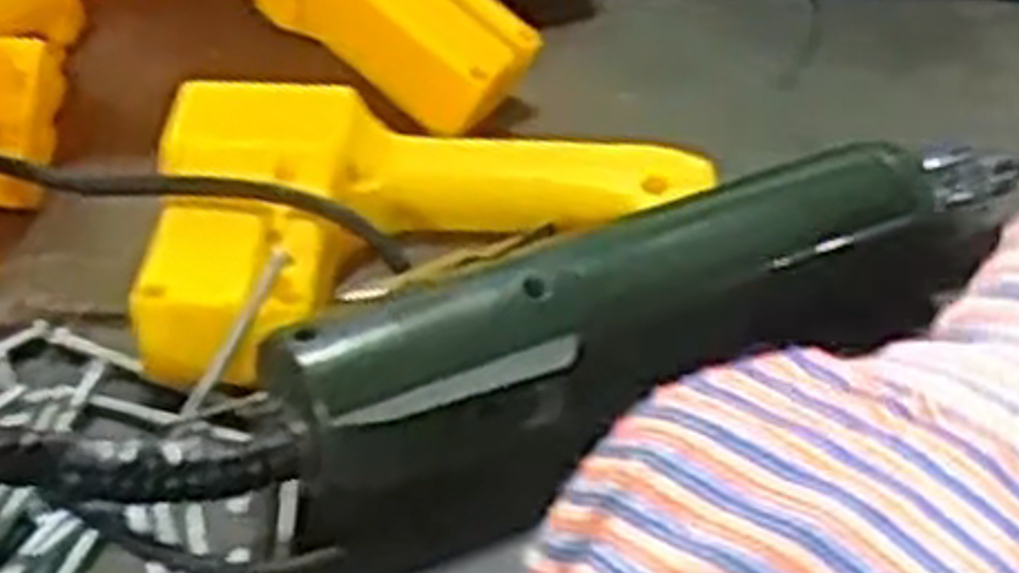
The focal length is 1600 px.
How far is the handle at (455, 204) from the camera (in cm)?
42.9
